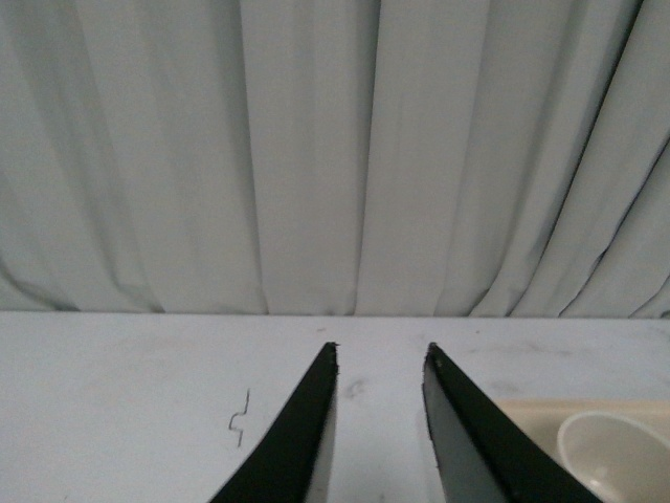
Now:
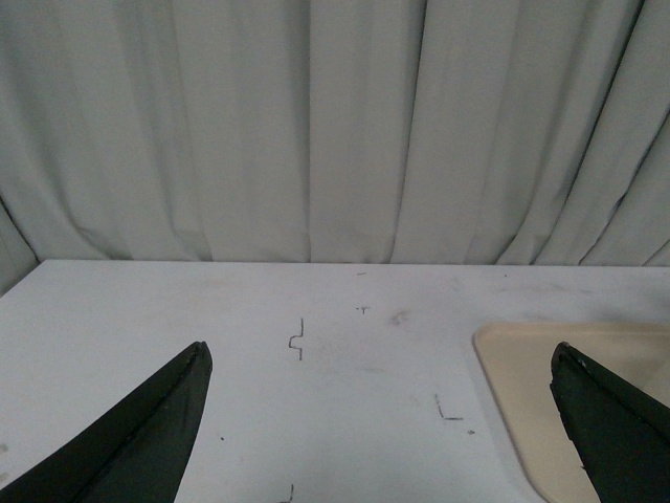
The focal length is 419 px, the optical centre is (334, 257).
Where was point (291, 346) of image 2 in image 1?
[231, 427]
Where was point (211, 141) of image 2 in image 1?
[146, 198]
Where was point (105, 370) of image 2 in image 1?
[19, 461]
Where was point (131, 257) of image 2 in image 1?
[77, 308]
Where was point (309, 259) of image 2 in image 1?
[267, 311]
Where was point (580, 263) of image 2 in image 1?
[560, 315]
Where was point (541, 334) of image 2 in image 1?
[510, 412]
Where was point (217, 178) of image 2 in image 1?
[156, 235]
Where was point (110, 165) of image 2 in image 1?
[38, 221]
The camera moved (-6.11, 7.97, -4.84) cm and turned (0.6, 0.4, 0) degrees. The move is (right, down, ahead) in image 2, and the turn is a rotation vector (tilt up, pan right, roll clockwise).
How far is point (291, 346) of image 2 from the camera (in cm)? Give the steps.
Match in image 1: (231, 427)
Lens distortion: small
With the camera's turn undone = (231, 427) rotated by (-0.6, -0.4, 0) degrees = (227, 432)
Disparity in y = 432 − 346 = 86 px
Pixels from centre = 432 − 257 = 175 px
Depth = (focal length × move down − pixels from centre × move ahead) / disparity = (419 × 7.97 − 175 × (-4.84)) / 86 = (3339.43 − (-847)) / 86 = 4186.43 / 86 = 48.7 cm
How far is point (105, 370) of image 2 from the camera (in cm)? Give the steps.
Match in image 1: (19, 461)
Lens distortion: small
With the camera's turn undone = (19, 461) rotated by (-0.6, -0.4, 0) degrees = (13, 468)
Disparity in y = 468 − 370 = 98 px
Pixels from centre = 468 − 257 = 211 px
Depth = (focal length × move down − pixels from centre × move ahead) / disparity = (419 × 7.97 − 211 × (-4.84)) / 98 = (3339.43 − (-1021.24)) / 98 = 4360.67 / 98 = 44.5 cm
